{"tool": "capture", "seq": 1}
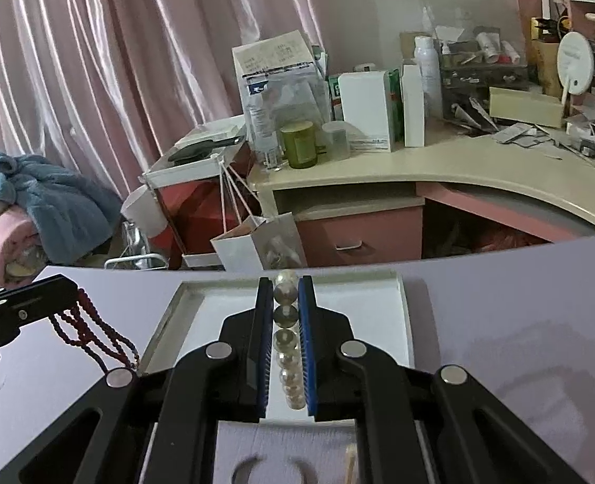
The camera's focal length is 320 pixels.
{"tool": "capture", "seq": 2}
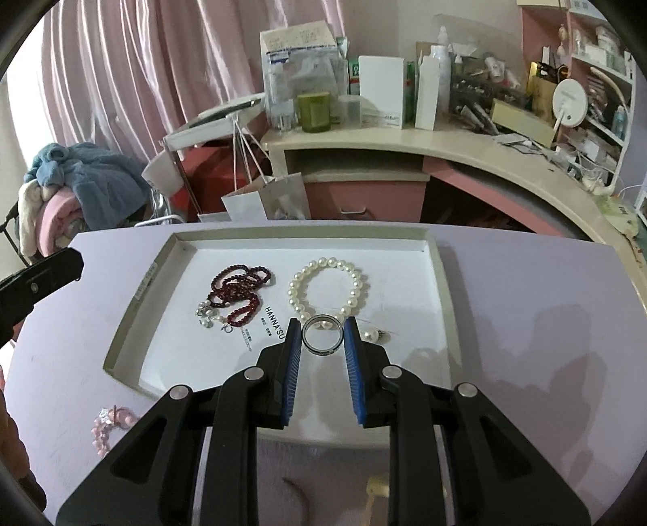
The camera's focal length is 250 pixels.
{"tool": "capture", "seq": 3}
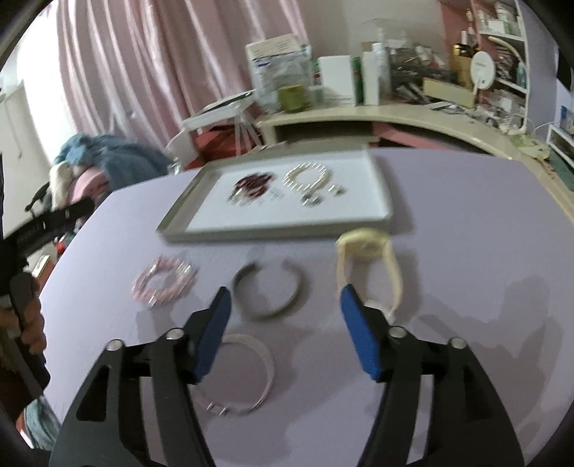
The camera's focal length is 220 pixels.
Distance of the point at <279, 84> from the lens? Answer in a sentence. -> The point at <279, 84> is at a depth of 0.632m.
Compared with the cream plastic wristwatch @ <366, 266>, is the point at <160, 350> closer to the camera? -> yes
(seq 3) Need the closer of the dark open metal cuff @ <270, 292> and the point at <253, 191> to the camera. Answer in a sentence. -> Of the dark open metal cuff @ <270, 292> and the point at <253, 191>, the shallower in depth is the dark open metal cuff @ <270, 292>.
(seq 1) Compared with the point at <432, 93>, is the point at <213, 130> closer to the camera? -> no
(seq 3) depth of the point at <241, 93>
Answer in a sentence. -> The point at <241, 93> has a depth from the camera of 0.828m.
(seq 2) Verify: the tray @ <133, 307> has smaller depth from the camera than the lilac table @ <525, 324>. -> no
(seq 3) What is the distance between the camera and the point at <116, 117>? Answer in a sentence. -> Looking through the camera, the point at <116, 117> is about 0.929m away.
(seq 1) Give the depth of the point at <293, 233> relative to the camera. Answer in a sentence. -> From where the picture was taken, the point at <293, 233> is about 0.760m away.
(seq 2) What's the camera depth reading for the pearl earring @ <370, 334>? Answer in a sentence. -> The pearl earring @ <370, 334> is at a depth of 0.186m.
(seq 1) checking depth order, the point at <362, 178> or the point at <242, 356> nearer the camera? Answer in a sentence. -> The point at <362, 178> and the point at <242, 356> differ in depth, and the closer of them is the point at <242, 356>.
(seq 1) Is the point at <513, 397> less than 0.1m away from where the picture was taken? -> no
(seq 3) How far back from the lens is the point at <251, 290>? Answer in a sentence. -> The estimated depth of the point at <251, 290> from the camera is 0.211m.
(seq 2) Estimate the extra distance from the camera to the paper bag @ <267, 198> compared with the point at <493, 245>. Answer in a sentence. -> Measured from the camera, the paper bag @ <267, 198> sits behind the point at <493, 245> by 0.293m.
